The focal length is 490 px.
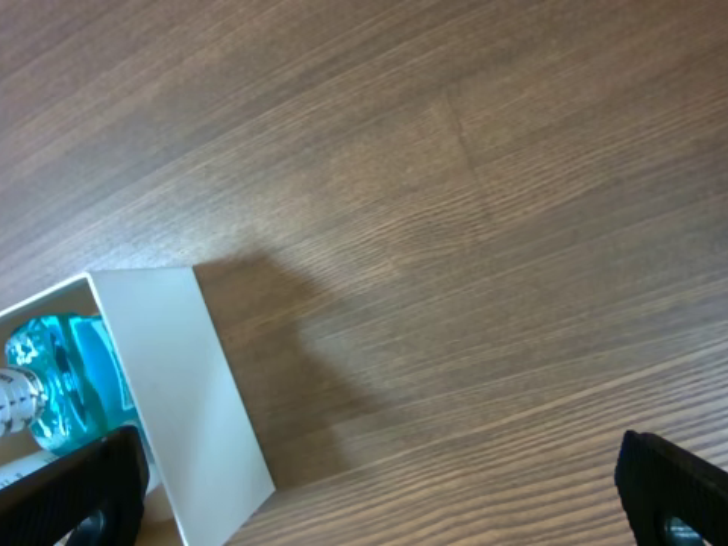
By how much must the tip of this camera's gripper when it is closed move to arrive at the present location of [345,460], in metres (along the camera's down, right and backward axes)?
(0.104, -0.019, -0.270)

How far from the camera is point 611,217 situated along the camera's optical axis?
30.9 cm

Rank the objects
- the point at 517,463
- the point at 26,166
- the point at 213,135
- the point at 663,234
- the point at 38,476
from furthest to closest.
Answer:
1. the point at 26,166
2. the point at 213,135
3. the point at 517,463
4. the point at 663,234
5. the point at 38,476

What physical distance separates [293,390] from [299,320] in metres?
0.053

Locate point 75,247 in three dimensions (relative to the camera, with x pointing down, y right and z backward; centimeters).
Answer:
(-2.1, -24.0, -42.2)

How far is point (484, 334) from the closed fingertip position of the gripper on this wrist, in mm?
251

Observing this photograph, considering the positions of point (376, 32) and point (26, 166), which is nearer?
point (376, 32)

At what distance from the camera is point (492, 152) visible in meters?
0.328

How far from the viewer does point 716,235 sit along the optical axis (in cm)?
29.3

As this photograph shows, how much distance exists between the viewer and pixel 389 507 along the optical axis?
1.173ft

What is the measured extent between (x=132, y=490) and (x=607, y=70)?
339 millimetres

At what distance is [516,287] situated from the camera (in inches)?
12.87

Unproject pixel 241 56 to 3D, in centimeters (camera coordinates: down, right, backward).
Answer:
(-16.3, -9.1, -37.5)

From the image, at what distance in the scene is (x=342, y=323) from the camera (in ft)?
1.185

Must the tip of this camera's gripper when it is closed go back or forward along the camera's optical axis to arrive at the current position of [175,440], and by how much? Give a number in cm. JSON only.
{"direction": "forward", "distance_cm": 20.9}

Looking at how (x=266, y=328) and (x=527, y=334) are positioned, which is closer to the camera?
(x=527, y=334)

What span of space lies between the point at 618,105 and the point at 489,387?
8.04 inches

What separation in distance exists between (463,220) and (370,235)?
6.6 cm

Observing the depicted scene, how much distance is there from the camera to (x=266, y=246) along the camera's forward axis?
375mm

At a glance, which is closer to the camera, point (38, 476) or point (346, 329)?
point (38, 476)

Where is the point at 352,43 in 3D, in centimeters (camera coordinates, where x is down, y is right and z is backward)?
(-16.4, -0.8, -35.1)

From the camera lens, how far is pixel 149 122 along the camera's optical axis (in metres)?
0.399

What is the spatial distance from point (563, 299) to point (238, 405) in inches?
9.77

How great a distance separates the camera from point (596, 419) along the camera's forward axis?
316mm

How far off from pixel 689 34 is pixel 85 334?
40.5cm

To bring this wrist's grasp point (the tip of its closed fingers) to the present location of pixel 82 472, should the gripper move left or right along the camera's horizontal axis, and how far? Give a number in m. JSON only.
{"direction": "left", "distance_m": 0.049}

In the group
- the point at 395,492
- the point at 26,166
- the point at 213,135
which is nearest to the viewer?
the point at 395,492
